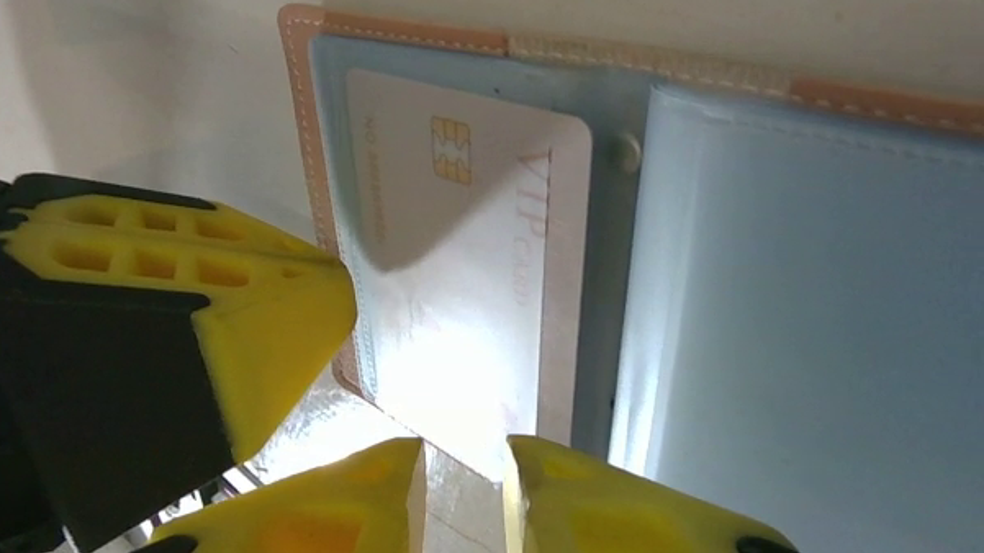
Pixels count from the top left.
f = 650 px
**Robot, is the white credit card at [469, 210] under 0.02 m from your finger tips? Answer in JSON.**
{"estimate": false}

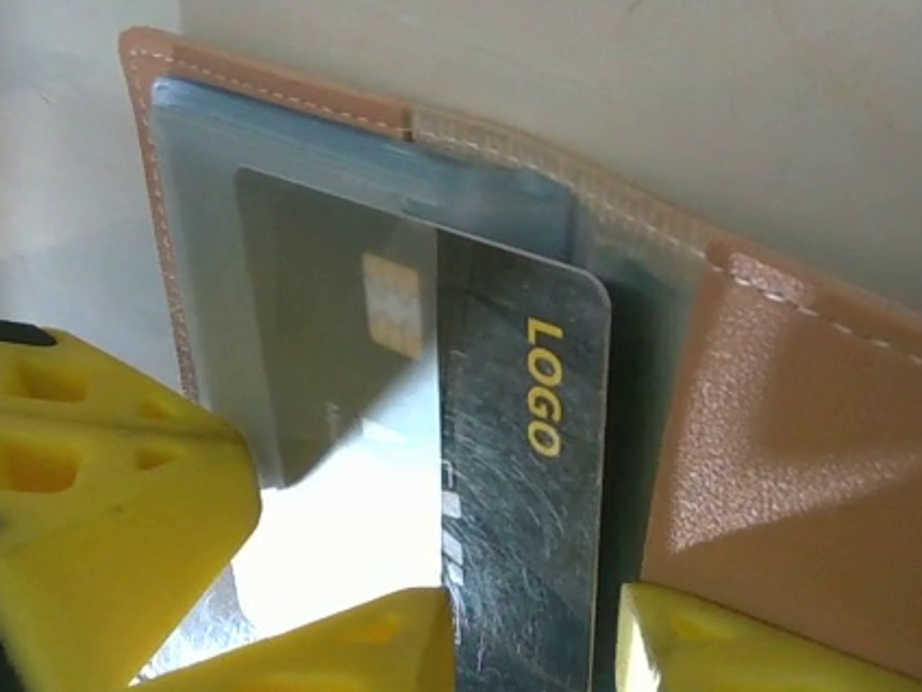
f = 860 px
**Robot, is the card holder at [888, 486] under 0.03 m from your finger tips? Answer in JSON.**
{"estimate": false}

